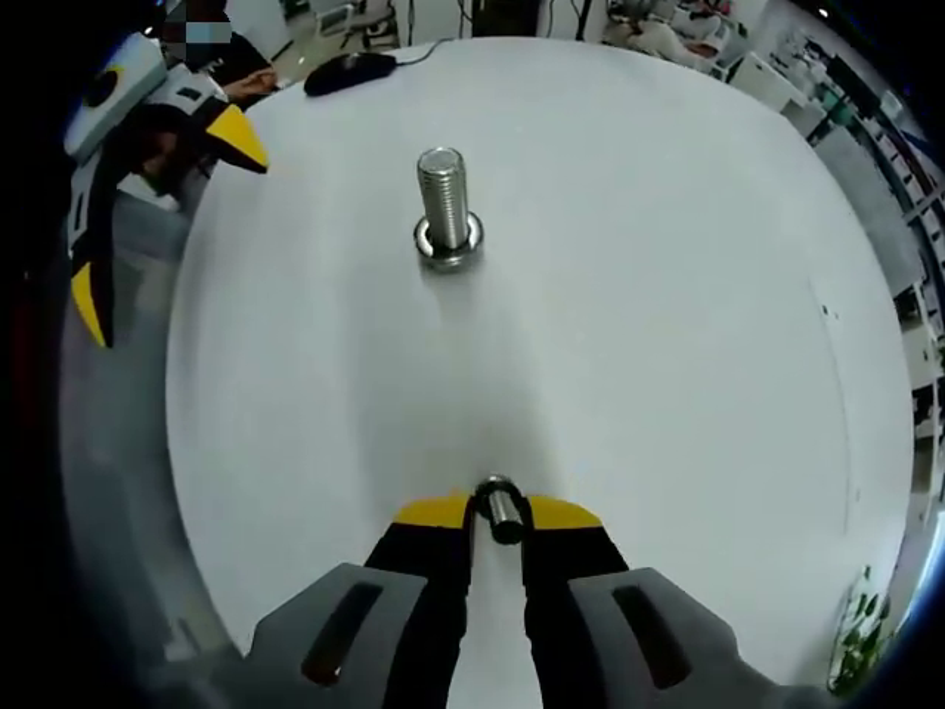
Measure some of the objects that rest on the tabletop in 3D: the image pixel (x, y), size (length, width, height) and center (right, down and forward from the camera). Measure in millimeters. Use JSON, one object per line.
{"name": "large metal bolt", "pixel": [449, 237], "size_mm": [34, 27, 66], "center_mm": [-14, -59, 133]}

